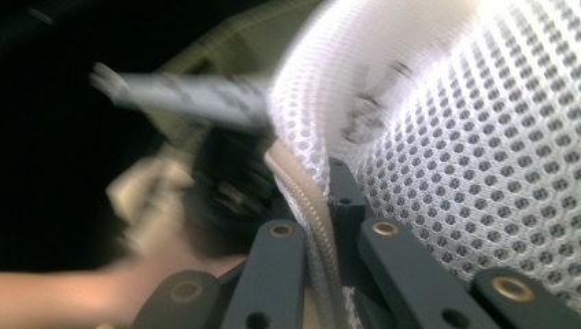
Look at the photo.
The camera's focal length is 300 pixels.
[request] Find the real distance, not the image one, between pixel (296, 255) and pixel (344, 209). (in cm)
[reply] ~2.2 centimetres.
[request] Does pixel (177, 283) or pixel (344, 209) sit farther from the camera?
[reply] Pixel (344, 209).
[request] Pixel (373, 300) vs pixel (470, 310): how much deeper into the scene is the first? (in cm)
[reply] ~2.2 centimetres.
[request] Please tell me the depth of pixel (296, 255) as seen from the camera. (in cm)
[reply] ~6.3 centimetres.
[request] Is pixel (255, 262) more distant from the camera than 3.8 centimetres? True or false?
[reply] True.
